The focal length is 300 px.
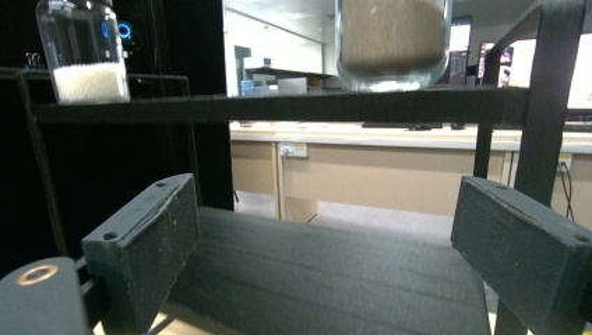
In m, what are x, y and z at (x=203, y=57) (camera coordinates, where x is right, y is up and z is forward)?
(-0.408, 0.491, 1.338)

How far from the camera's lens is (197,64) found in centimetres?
135.3

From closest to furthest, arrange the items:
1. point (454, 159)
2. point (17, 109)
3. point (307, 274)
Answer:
point (307, 274)
point (17, 109)
point (454, 159)

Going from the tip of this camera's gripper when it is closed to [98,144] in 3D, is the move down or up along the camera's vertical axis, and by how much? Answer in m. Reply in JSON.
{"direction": "up", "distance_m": 0.106}

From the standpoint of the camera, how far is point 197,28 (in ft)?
4.317

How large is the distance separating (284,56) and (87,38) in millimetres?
4895

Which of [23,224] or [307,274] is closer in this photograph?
[307,274]

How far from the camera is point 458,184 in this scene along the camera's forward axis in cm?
136.8

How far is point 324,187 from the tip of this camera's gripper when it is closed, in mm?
1555

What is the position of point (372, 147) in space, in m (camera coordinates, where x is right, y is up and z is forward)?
(0.376, 0.106, 1.485)

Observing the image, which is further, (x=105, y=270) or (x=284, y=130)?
(x=284, y=130)

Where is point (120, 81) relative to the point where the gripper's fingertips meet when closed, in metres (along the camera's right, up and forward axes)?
(-0.169, 0.088, 0.164)

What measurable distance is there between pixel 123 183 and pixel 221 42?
2.422 ft

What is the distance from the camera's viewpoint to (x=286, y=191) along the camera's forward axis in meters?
1.781

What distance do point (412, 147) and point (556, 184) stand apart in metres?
0.582

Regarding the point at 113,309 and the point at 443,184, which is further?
the point at 443,184

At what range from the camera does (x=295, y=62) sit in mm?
5083

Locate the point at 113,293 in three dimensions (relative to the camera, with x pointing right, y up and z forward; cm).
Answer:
(-3.9, -2.7, 6.4)

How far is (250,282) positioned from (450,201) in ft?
3.894

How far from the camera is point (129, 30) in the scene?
1.211 metres

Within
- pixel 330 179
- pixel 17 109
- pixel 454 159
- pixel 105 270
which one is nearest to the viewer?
pixel 105 270

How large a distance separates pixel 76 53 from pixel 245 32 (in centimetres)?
432.0

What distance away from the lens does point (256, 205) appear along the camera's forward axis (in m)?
2.184

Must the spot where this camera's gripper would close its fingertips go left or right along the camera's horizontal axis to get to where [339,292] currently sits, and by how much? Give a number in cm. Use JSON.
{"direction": "right", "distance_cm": 6.4}

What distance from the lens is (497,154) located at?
4.236 feet

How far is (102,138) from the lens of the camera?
1.222 meters

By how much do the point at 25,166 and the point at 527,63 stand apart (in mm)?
2149
